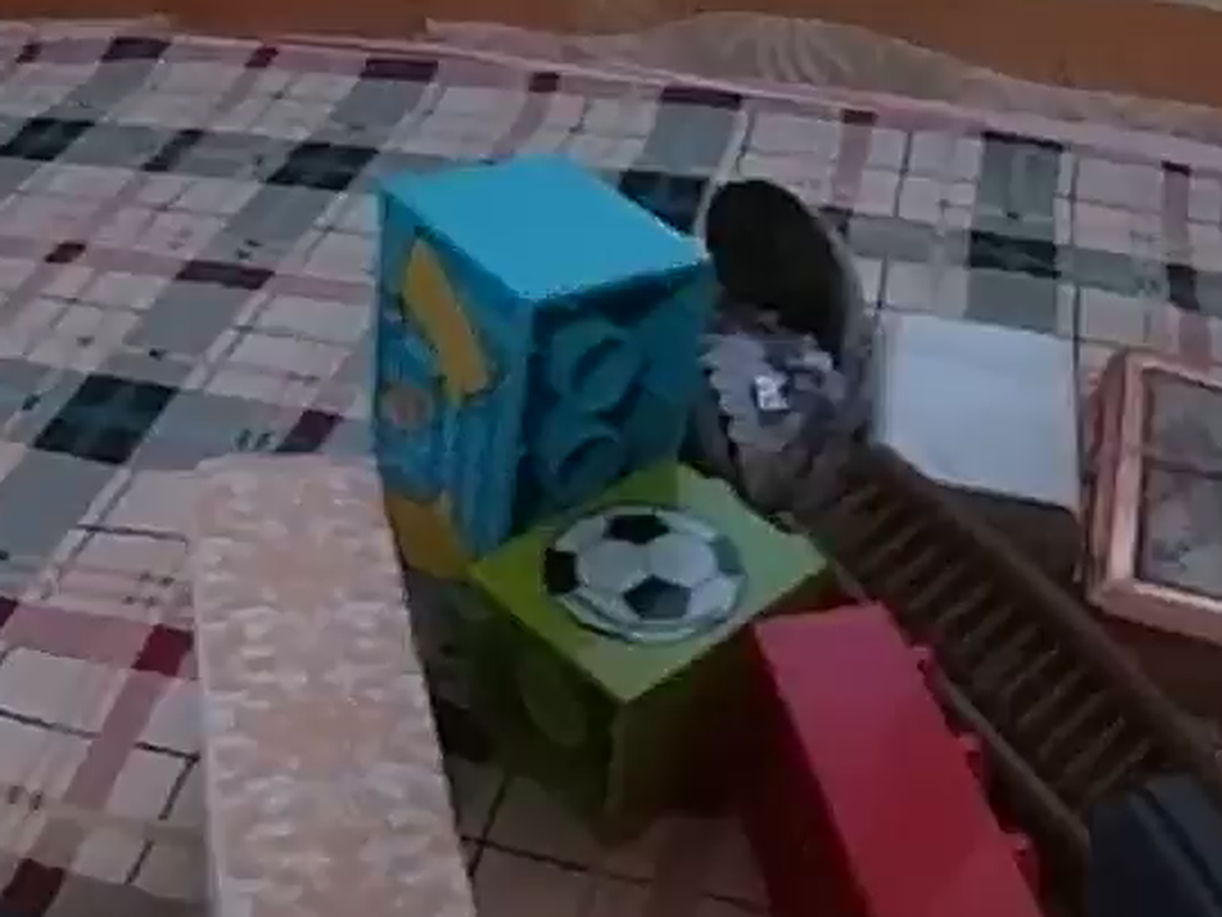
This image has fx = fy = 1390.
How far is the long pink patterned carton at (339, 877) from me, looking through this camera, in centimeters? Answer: Around 13.3 cm.
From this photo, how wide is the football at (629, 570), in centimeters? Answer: Around 2.7 cm.
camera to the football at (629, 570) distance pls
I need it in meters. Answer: Around 0.184 m.
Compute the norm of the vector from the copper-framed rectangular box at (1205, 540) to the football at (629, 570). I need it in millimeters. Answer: Around 100 mm.
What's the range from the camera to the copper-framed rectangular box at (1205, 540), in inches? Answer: Around 8.1 in.
